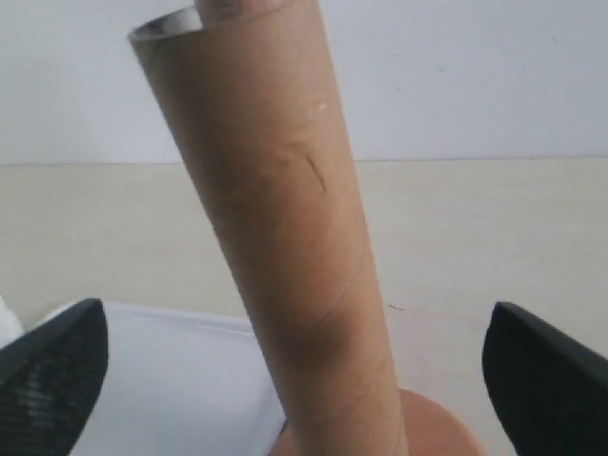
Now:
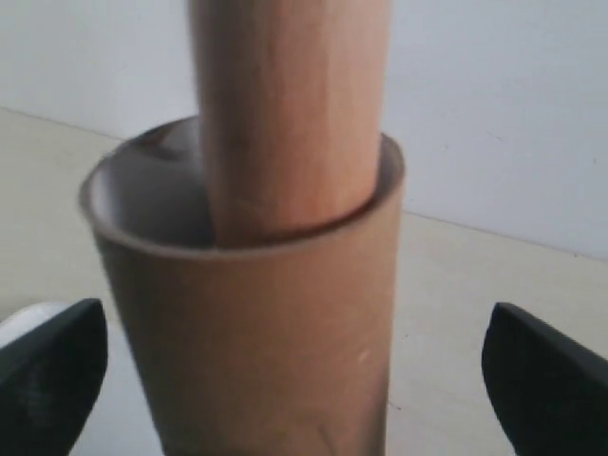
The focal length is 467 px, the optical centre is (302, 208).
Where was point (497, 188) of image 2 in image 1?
[451, 119]
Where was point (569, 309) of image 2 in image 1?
[533, 203]
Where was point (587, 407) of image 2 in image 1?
on the gripper
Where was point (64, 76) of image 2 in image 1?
[39, 117]
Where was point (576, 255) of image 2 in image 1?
[531, 161]
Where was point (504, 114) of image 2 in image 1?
[440, 51]
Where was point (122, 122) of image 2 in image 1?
[102, 146]
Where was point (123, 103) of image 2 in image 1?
[101, 128]
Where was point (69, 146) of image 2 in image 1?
[58, 182]
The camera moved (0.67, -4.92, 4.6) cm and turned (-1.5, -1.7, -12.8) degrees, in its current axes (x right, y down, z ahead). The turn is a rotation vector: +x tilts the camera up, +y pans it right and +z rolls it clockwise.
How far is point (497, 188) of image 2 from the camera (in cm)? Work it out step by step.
In image 1: (451, 119)
Lens distortion: small
With the camera's turn undone = (451, 119) rotated by (1.5, 1.7, 12.8) degrees = (485, 143)
Shift in y = 143 - 188 = -45 px
Pixels from centre = 143 - 208 = -65 px
Depth = (focal length · move down - pixels from centre · move ahead) / shift = (467 · (-4.92) - (-65) · 4.6) / (-45) = (-2297.64 - (-299)) / (-45) = -1998.64 / (-45) = 44.4 cm
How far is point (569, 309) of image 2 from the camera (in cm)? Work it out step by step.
In image 1: (533, 203)
Lens distortion: small
With the camera's turn undone = (533, 203) rotated by (1.5, 1.7, 12.8) degrees = (547, 244)
Shift in y = 244 - 309 = -65 px
Pixels from centre = 244 - 208 = 36 px
Depth = (focal length · move down - pixels from centre · move ahead) / shift = (467 · (-4.92) - 36 · 4.6) / (-65) = (-2297.64 - 165.6) / (-65) = -2463.24 / (-65) = 37.9 cm
